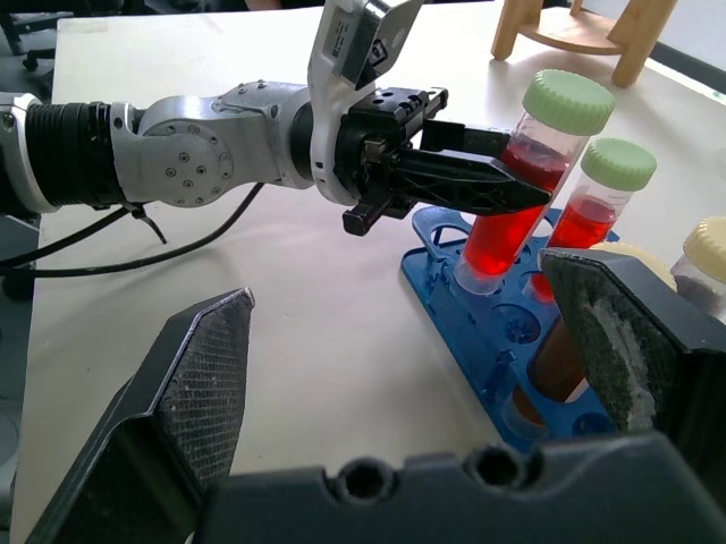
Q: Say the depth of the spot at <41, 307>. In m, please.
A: around 0.262m
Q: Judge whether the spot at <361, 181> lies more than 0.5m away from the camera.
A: no
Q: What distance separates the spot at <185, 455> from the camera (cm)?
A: around 6.5cm
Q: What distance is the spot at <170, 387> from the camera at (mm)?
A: around 65mm
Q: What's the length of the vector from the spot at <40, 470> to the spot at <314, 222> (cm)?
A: around 22.7cm
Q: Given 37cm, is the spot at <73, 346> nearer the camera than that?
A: yes
